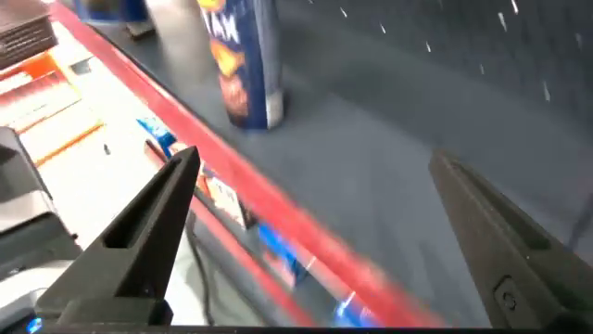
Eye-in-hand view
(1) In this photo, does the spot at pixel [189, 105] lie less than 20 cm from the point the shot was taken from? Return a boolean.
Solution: False
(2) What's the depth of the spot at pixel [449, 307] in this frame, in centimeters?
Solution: About 22.7 cm from the camera.
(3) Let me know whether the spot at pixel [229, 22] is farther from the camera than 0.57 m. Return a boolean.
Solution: False
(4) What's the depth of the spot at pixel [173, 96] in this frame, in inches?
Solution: It's 15.4 in away.
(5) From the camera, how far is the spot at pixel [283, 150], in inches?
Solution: About 13.0 in.
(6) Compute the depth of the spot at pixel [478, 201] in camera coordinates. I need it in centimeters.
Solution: The spot at pixel [478, 201] sits about 9.1 cm away.
